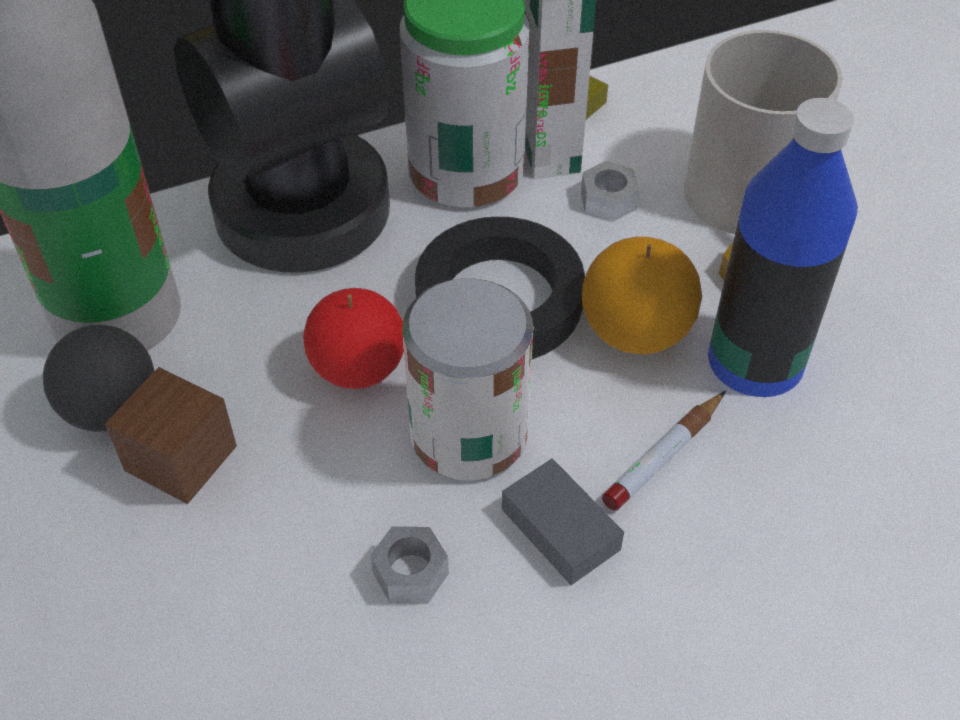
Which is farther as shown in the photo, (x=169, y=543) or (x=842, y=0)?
(x=842, y=0)

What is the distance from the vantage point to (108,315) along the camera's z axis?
76.1 centimetres

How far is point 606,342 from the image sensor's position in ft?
2.572

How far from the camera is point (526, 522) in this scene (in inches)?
27.50

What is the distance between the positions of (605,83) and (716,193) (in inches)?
6.23

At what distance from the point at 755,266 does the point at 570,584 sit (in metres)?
0.214

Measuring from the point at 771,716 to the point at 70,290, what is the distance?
48.3 centimetres

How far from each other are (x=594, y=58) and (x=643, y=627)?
146.0cm

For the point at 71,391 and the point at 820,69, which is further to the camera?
the point at 820,69

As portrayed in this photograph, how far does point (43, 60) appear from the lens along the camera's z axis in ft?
2.027

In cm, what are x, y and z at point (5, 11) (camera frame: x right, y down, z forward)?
(-24.0, -17.6, 60.3)

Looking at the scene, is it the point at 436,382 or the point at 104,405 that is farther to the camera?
the point at 104,405

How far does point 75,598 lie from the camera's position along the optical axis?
684mm

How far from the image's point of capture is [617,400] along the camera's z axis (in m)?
0.774

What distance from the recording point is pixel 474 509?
2.369 feet

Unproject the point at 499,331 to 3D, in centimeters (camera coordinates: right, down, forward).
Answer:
(1.1, -1.6, 66.7)

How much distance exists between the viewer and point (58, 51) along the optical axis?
2.039 feet

